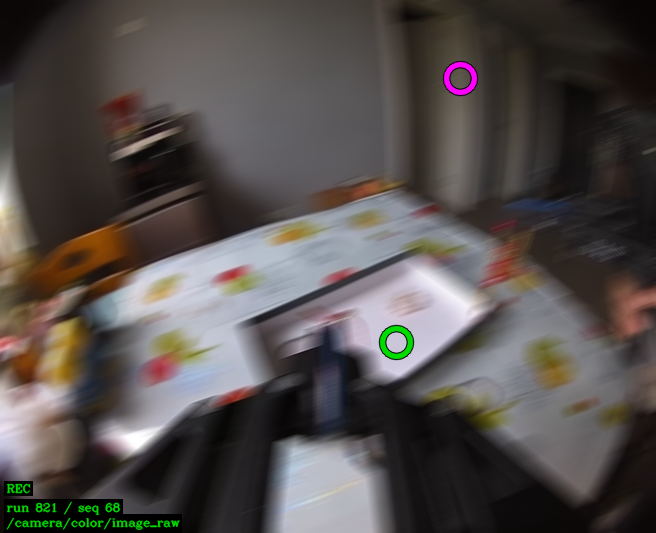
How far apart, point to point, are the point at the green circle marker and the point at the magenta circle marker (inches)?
95 inches
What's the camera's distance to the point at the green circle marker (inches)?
12 inches
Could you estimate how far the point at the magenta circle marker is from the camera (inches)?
59 inches
